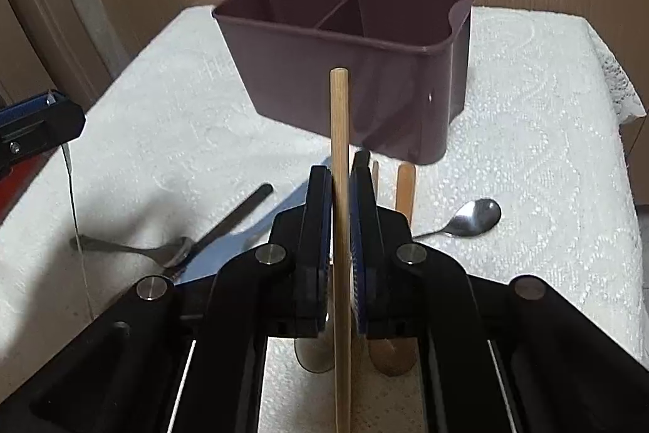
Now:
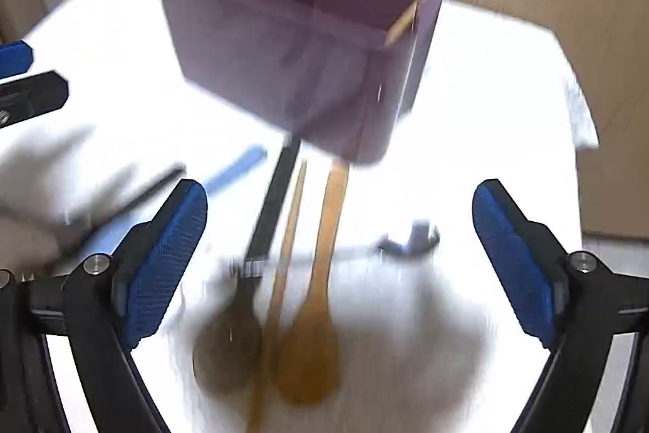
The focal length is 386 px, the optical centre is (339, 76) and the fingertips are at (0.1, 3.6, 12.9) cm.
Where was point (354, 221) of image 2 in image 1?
[425, 210]
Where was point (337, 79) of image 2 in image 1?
[394, 88]
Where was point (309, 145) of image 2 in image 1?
[377, 152]
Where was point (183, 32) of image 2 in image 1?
[251, 74]
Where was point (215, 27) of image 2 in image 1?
[279, 64]
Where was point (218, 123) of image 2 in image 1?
[291, 149]
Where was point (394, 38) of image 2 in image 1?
[440, 44]
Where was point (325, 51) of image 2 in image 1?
[380, 66]
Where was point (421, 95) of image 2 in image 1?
[469, 93]
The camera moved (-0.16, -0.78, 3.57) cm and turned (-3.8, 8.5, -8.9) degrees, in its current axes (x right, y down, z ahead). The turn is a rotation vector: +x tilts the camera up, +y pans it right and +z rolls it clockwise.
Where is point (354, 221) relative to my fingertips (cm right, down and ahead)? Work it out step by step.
Match in image 1: (425, 210)
Lens distortion: small
With the camera's turn undone = (425, 210) rotated by (3.8, -8.5, 8.9) degrees = (347, 187)
Disparity in y = 187 − 221 = -34 px
Pixels from centre = 187 − 76 = 111 px
Depth = (focal length × move down − pixels from centre × move ahead) ÷ disparity = (386 × (-0.78) − 111 × 3.57) ÷ (-34) = (-301.08 − 396.27) ÷ (-34) = -697.35 ÷ (-34) = 20.5 cm
Right of the camera ≈ 0.8 cm
Down from the camera ≈ 8.1 cm
Offset = (right, down, depth) − fingertips = (0.8, 8.1, 20.5) − (0.1, 3.6, 12.9) = (0.7, 4.5, 7.6) cm
Between the fingers? no
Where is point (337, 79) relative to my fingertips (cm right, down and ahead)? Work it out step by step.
Match in image 1: (394, 88)
Lens distortion: small
With the camera's turn undone = (394, 88) rotated by (3.8, -8.5, 8.9) degrees = (336, 66)
Disparity in y = 66 − 79 = -13 px
Pixels from centre = 66 − 76 = -10 px
Depth = (focal length × move down − pixels from centre × move ahead) ÷ disparity = (386 × (-0.78) − (-10) × 3.57) ÷ (-13) = (-301.08 − (-35.7)) ÷ (-13) = -265.38 ÷ (-13) = 20.4 cm
Right of the camera = (x − centre x) × depth ÷ focal length = (337 − 339) × 20.4 ÷ 386 = -0.1 cm
Down from the camera = (y − centre y) × depth ÷ focal length = (79 − 76) × 20.4 ÷ 386 = 0.2 cm
Offset = (right, down, depth) − fingertips = (-0.1, 0.2, 20.4) − (0.1, 3.6, 12.9) = (-0.2, -3.4, 7.5) cm
Between the fingers? no
